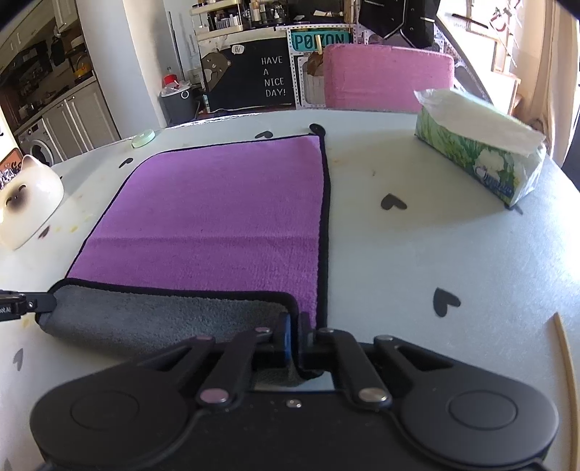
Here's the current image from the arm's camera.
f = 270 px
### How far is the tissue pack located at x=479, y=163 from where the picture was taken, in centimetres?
Around 24.8 cm

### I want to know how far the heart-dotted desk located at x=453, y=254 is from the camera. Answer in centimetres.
Around 20.8 cm

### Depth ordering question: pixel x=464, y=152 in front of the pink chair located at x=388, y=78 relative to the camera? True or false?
True

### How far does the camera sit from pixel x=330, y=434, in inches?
Around 1.8 in

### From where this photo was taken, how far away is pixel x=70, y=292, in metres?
Around 0.209 m

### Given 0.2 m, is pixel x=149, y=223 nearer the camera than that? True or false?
False

